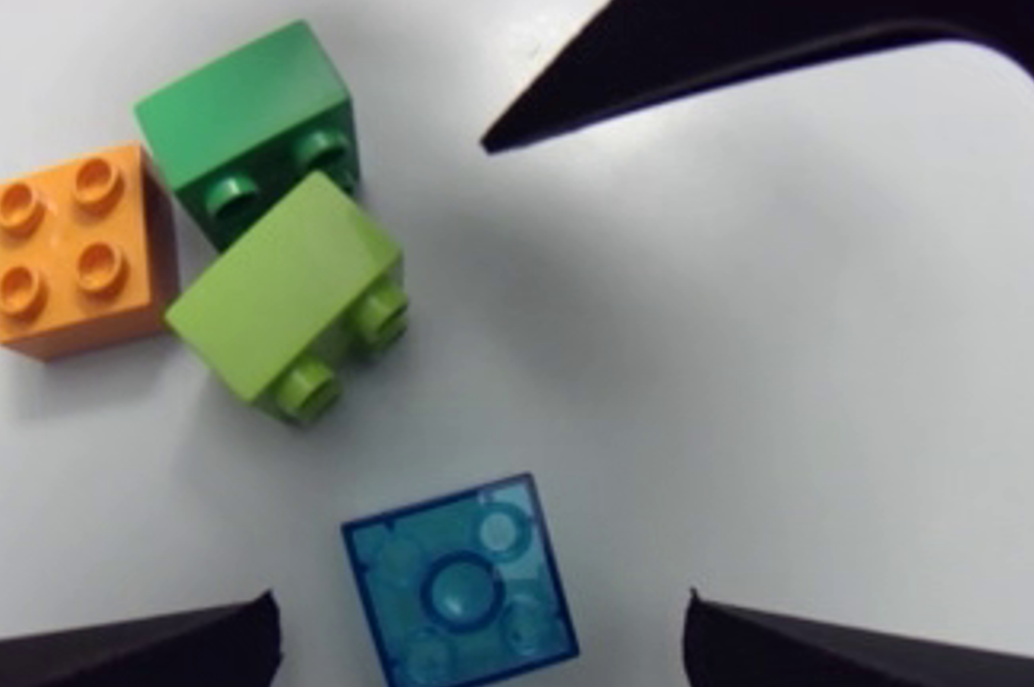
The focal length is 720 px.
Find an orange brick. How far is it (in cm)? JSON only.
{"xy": [77, 249], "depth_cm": 10.8}
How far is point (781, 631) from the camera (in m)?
0.079
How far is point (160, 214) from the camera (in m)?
0.120
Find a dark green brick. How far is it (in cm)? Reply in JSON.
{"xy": [249, 128], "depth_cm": 10.0}
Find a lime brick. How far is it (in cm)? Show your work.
Pixel: (287, 287)
Endpoints: (224, 381), (377, 228)
Size in pixels = √((377 − 224)² + (381 − 228)²) = 216 px
Physical size ≈ 3.1 cm
Depth = focal length × physical size ÷ size in pixels = 720 × 3.1 ÷ 216 = 10.3 cm
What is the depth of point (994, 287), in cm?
14.7
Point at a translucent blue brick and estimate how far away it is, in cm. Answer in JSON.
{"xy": [459, 586], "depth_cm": 11.1}
